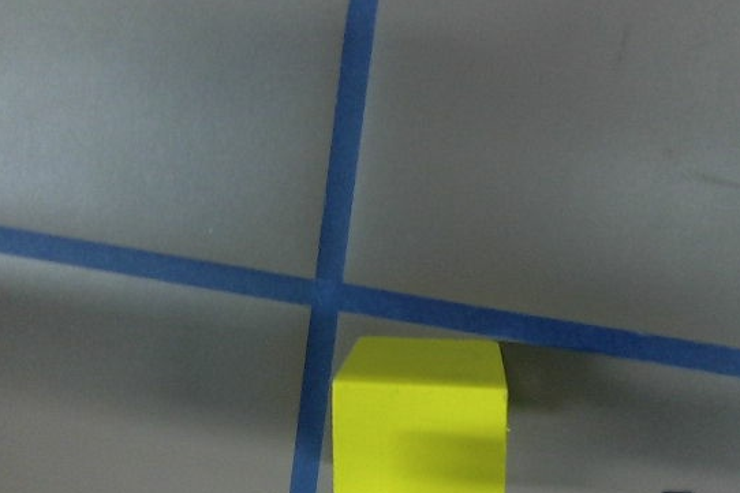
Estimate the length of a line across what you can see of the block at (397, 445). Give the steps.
Physical size ≈ 4.6 cm
Endpoints: (333, 443), (505, 449)
Size in the image = √((505 − 333)² + (449 − 443)²) = 172 px
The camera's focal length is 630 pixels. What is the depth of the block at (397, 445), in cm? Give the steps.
Distance from the camera = focal length × physical size ÷ size in the image = 630 × 4.6 ÷ 172 = 16.8 cm
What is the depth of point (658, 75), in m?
0.205
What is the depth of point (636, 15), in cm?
20.3
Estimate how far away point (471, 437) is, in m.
0.168
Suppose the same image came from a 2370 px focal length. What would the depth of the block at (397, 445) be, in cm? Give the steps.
Distance from the camera = focal length × physical size ÷ size in the image = 2370 × 4.6 ÷ 172 = 63.4 cm
